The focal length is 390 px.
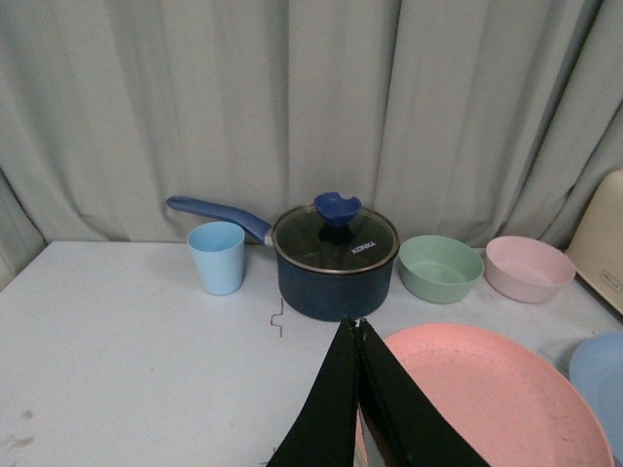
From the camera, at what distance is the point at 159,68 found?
0.470m

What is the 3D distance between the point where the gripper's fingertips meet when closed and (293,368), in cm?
36.3

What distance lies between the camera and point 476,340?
447 millimetres

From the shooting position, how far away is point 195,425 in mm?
384

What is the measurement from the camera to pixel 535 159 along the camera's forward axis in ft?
1.849

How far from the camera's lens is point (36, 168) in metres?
0.536

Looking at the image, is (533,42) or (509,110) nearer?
(533,42)

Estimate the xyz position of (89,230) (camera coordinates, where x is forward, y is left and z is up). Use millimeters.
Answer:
(622, 358, 15)

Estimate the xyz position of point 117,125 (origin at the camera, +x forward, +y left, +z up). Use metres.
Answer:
(0.500, 0.251, 0.148)

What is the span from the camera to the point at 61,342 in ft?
1.546

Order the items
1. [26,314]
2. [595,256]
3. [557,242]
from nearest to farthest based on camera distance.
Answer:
[26,314], [595,256], [557,242]

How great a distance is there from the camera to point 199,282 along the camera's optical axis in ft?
1.867

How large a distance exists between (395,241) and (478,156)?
184mm

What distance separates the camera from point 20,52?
45.4cm

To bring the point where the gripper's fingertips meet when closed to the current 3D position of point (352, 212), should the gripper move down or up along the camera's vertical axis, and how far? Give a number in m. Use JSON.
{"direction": "up", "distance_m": 0.054}

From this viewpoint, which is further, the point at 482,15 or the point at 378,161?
the point at 378,161

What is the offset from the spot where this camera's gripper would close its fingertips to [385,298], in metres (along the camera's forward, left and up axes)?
(0.448, -0.097, -0.062)

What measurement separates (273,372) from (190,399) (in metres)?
0.092

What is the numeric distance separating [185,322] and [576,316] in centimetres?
52.7

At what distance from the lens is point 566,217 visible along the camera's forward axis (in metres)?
0.606

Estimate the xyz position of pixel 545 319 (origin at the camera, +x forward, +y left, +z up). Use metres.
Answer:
(0.520, -0.317, -0.109)

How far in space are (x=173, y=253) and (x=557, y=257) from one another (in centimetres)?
59.8

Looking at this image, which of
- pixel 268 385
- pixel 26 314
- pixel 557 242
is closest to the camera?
pixel 268 385

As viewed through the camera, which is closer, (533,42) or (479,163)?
(533,42)

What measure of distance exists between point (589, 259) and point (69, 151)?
0.764 meters

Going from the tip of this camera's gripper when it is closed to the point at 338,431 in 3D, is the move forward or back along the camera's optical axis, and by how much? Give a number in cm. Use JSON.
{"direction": "back", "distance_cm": 3.8}

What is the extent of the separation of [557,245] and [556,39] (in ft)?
1.112
